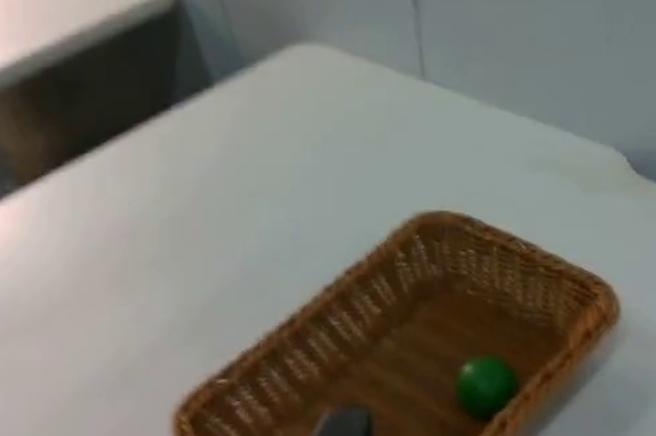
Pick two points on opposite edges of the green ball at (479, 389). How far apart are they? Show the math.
Real size ≈ 4.3 cm
Edge pixels: (462, 407), (505, 364)
Apparent size = √((505 − 462)² + (407 − 364)²) = 61 px
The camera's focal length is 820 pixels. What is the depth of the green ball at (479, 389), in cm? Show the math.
Distance = focal length × real size ÷ apparent size = 820 × 4.3 ÷ 61 = 57.8 cm
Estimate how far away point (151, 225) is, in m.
0.829
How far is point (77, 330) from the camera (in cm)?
72.0
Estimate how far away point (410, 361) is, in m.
0.641
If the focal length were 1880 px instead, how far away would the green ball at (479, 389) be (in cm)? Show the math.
Distance = focal length × real size ÷ apparent size = 1880 × 4.3 ÷ 61 = 132.5 cm
